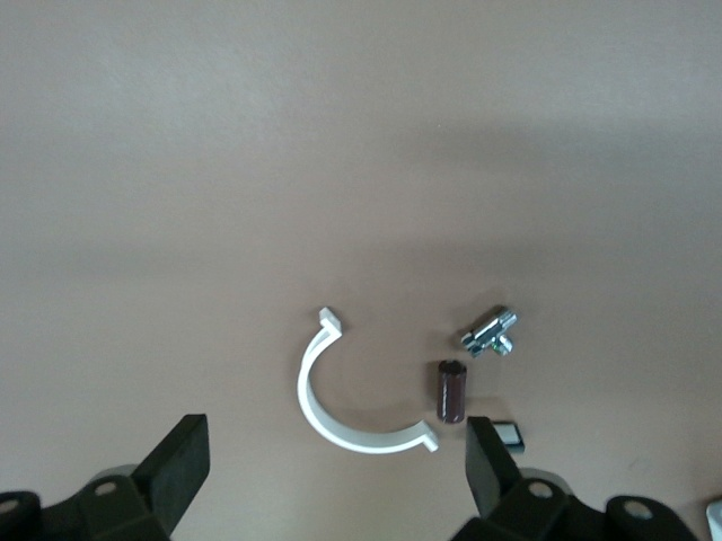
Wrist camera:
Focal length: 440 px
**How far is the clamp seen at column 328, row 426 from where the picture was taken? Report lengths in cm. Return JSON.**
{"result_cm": 47.1}

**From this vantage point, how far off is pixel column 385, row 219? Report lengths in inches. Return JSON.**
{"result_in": 16.1}

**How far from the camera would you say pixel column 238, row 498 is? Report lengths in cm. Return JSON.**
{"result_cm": 52.7}

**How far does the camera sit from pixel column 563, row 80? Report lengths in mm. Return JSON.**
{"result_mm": 367}

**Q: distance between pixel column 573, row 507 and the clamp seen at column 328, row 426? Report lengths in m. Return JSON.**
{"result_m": 0.395}

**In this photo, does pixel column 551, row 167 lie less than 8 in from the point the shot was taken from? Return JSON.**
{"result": false}

